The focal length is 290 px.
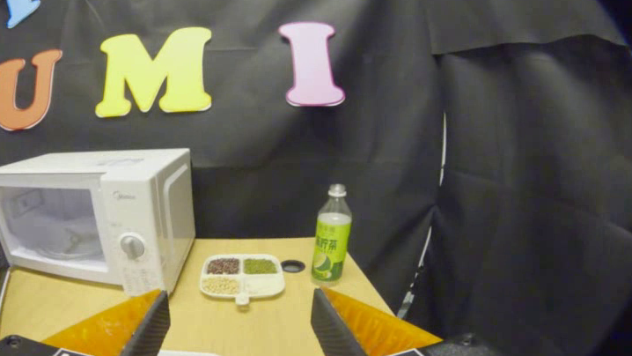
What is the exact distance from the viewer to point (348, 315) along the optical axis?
0.393 ft

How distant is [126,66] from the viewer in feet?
2.022

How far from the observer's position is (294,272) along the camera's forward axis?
563 mm

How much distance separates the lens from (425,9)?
0.796 meters

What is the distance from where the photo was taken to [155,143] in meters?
0.685

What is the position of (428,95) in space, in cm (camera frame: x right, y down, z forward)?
(40.0, -30.6, 87.6)

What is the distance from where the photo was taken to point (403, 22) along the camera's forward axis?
809mm

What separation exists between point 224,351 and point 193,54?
2.622ft

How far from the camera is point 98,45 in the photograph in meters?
0.568

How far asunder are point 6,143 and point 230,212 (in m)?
0.818

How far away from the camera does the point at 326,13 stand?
74.0 cm

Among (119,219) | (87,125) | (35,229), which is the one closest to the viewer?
(119,219)

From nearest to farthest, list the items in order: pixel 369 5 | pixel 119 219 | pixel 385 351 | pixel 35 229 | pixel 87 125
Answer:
pixel 385 351, pixel 119 219, pixel 35 229, pixel 87 125, pixel 369 5

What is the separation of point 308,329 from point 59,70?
1005mm

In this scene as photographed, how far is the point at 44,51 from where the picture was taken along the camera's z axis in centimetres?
48.8

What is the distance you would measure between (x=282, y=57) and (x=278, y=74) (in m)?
0.060

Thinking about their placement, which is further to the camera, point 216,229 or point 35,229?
point 216,229

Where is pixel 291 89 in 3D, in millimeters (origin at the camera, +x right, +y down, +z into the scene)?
(-57, -280, 760)

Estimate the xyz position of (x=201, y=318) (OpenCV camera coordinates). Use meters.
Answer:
(-0.167, 0.258, 0.374)

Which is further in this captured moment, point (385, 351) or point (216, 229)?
point (216, 229)

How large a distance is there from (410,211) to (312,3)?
0.821 metres

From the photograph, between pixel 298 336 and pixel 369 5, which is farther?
pixel 369 5

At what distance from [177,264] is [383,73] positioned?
81.9 centimetres
